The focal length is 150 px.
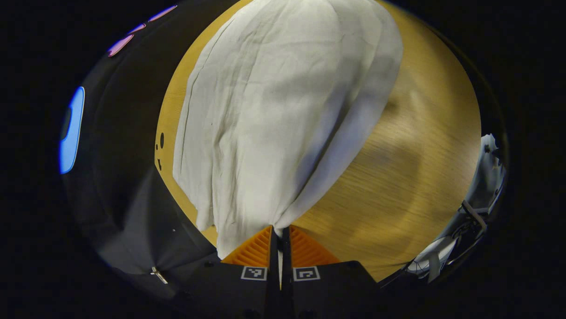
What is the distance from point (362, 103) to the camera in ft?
0.306

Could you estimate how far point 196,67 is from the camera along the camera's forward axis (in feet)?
0.692

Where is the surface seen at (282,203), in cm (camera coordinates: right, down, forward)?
(0.0, 4.9, 13.9)

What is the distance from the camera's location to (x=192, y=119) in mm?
223

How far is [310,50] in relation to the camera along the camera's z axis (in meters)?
0.108

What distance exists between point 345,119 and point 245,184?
0.128 metres

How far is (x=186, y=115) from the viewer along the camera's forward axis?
0.237m

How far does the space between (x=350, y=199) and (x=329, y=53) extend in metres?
0.150

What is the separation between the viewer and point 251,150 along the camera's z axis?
15.5 centimetres

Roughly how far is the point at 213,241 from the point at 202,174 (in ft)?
0.569

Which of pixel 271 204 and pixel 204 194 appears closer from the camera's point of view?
pixel 271 204

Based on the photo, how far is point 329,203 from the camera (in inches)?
4.85

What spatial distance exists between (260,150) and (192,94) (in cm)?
21.2

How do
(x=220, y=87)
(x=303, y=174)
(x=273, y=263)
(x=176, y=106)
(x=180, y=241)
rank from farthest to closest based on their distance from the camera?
1. (x=180, y=241)
2. (x=176, y=106)
3. (x=220, y=87)
4. (x=303, y=174)
5. (x=273, y=263)

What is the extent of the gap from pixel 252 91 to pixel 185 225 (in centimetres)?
63.4

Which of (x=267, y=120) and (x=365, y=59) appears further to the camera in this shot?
(x=267, y=120)

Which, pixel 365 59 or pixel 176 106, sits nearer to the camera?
pixel 365 59

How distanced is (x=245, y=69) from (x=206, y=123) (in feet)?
0.352

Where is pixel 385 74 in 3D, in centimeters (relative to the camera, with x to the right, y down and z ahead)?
(8.3, -7.8, 7.9)

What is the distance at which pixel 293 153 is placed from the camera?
132 millimetres

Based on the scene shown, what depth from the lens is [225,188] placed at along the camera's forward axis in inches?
6.96

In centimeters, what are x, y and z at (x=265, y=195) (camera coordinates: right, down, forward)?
(-1.8, 4.2, 15.1)

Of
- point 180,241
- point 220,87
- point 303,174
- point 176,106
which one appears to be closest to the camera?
point 303,174
